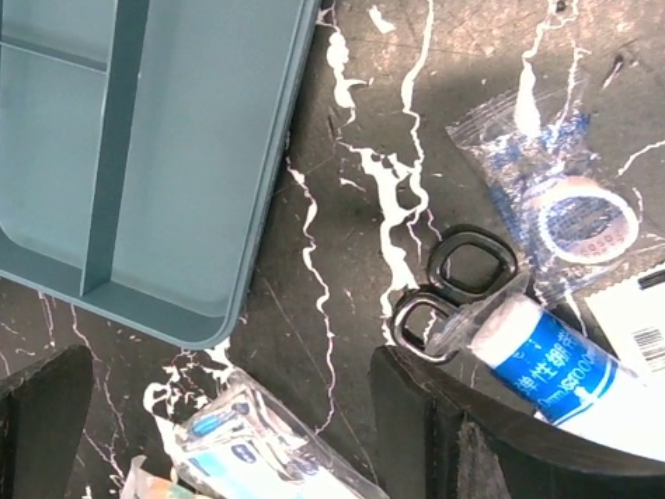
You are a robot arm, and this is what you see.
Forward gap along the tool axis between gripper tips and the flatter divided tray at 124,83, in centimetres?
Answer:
14.0 centimetres.
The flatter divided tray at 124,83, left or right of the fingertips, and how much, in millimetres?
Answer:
48 millimetres left.
